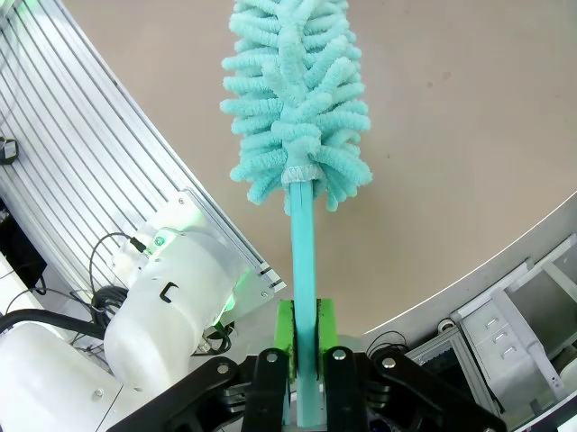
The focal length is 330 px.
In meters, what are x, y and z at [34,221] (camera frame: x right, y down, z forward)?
(-0.560, -0.005, 0.565)

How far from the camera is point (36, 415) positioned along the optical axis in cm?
18.8

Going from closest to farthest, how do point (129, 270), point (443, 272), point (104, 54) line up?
point (104, 54), point (443, 272), point (129, 270)

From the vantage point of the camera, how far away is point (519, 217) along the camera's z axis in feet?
1.094

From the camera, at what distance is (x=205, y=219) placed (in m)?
0.508

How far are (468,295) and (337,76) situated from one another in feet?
4.984

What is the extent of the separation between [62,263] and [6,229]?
0.191 m

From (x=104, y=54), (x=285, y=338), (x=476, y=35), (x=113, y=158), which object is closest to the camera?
(x=285, y=338)

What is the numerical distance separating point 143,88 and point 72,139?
29.1cm

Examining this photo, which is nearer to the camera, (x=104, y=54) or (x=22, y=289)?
(x=104, y=54)

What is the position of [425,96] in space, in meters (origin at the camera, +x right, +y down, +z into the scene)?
(0.142, -0.132, 0.297)

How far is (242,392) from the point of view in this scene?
9.6cm

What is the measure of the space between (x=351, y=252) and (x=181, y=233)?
0.924ft

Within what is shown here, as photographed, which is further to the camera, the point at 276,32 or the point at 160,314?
the point at 160,314

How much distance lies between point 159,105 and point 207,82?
0.062 m

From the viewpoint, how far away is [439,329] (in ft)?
4.485

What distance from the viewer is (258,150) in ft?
0.426

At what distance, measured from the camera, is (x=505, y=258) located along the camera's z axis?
4.094ft

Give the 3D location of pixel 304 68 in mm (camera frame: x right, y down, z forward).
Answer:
(7, -63, 122)

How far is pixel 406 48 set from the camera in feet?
0.920

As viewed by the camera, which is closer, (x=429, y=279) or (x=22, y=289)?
(x=429, y=279)

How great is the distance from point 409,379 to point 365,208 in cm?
27.4

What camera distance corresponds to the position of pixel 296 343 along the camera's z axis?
0.126m
